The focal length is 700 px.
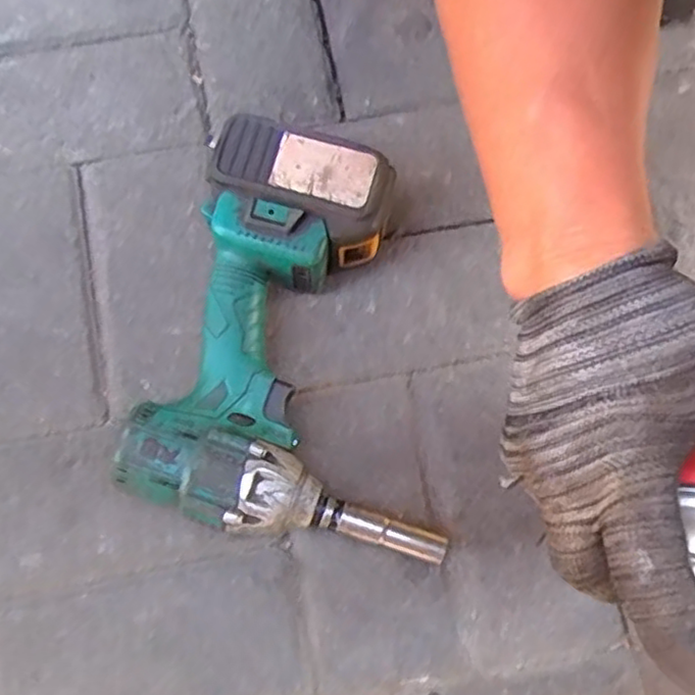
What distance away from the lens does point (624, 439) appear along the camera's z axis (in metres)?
0.222

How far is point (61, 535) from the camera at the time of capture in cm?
44.3

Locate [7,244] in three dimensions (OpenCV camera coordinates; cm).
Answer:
(-23.9, -7.2, 50.1)

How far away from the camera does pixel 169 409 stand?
1.367 ft

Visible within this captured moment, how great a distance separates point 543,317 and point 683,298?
0.156ft

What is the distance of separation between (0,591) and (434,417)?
296mm

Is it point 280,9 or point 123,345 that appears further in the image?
point 280,9

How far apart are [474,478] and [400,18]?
355 millimetres

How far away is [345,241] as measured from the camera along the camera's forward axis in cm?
44.2

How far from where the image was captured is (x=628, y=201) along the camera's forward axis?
0.264 meters

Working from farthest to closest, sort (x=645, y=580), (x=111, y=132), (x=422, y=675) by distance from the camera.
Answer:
(x=111, y=132), (x=422, y=675), (x=645, y=580)

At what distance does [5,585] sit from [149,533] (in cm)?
9.3

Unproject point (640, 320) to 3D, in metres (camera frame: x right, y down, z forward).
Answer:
(0.099, -0.009, 0.241)

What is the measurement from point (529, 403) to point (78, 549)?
0.318 m

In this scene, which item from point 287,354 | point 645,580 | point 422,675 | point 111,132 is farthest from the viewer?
point 111,132

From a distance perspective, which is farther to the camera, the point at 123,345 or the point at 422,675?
the point at 123,345

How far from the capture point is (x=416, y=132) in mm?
532

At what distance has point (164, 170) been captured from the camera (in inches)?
20.66

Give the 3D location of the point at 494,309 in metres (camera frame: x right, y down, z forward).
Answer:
(0.102, -0.025, 0.492)

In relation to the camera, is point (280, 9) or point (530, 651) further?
point (280, 9)

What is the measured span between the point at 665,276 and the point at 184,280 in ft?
1.079

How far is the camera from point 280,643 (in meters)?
0.425

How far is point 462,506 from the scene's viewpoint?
1.483 ft
